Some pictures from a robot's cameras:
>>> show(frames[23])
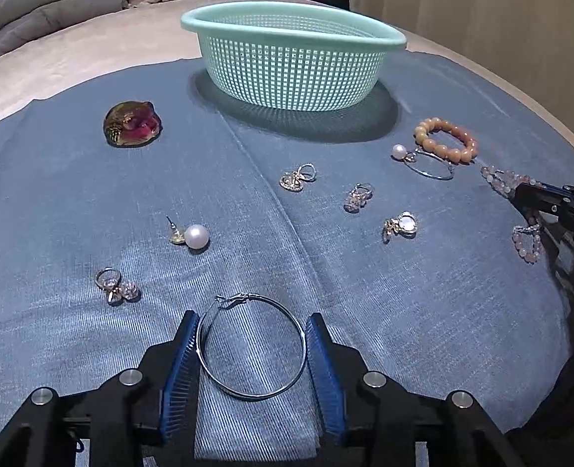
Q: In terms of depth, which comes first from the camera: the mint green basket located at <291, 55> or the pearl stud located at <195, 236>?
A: The pearl stud.
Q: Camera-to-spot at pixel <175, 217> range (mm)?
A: Approx. 152 mm.
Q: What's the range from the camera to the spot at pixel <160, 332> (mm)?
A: Approx. 112 mm.
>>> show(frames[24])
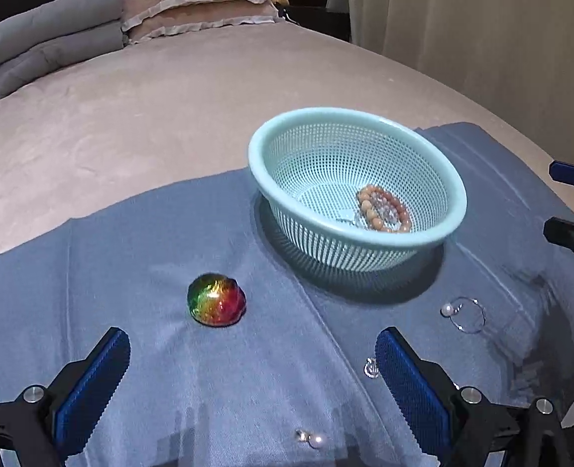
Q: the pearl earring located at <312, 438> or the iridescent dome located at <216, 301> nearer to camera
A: The pearl earring.
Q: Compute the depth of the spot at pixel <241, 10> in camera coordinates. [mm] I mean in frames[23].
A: Approx. 278 mm.
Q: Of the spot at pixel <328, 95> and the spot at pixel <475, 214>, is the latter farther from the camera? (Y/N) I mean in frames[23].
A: N.
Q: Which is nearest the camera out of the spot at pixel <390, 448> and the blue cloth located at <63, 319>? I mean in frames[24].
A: The spot at pixel <390, 448>.
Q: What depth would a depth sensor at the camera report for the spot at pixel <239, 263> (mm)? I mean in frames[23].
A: Approx. 138 mm.
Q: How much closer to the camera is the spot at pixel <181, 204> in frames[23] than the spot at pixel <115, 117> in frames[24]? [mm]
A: 294 mm.
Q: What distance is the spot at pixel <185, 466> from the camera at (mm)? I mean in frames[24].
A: Approx. 150 mm.
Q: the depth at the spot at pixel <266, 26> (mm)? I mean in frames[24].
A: Approx. 1079 mm.
